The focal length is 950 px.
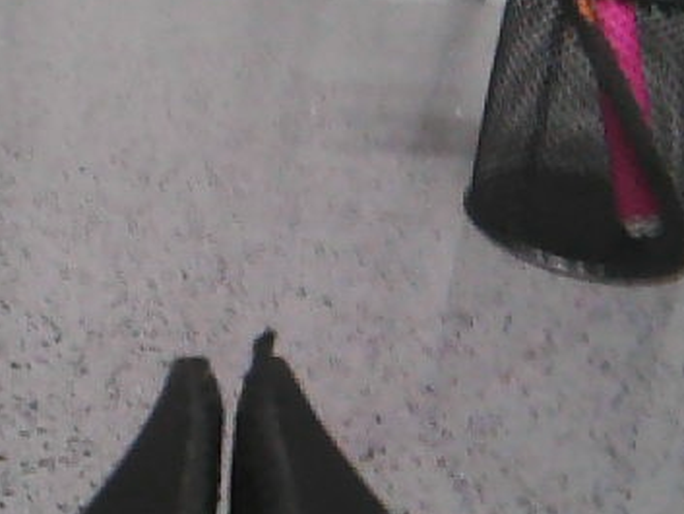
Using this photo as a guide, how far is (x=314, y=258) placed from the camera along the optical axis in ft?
1.054

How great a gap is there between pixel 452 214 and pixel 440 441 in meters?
0.129

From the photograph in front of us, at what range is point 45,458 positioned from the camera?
0.225 meters

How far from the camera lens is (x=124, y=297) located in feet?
0.937

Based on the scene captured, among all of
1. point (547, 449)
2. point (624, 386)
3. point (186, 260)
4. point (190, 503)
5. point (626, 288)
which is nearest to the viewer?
point (190, 503)

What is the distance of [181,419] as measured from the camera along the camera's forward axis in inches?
3.74

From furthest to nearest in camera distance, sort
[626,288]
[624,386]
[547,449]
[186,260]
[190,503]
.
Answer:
[626,288] → [186,260] → [624,386] → [547,449] → [190,503]

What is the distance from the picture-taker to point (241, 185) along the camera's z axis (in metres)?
0.361

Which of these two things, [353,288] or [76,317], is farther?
[353,288]

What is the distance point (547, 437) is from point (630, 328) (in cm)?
6.8

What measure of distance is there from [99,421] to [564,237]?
174 mm

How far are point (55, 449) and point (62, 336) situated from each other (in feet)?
0.146

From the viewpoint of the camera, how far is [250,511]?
0.098 meters

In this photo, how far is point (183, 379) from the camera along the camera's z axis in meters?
0.105

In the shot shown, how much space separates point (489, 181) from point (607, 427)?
0.111 m

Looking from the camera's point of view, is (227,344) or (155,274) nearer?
(227,344)

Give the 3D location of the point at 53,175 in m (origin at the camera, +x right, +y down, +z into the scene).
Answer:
(-0.107, -0.030, 0.345)

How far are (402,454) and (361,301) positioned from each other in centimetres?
6.7

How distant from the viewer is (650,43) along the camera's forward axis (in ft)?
0.996

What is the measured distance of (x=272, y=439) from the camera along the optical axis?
9.4 centimetres

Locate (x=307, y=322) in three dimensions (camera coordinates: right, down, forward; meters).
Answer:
(-0.011, 0.019, 0.289)

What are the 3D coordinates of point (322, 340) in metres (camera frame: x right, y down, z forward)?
(-0.006, 0.024, 0.282)

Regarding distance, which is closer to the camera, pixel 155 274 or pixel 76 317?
pixel 76 317
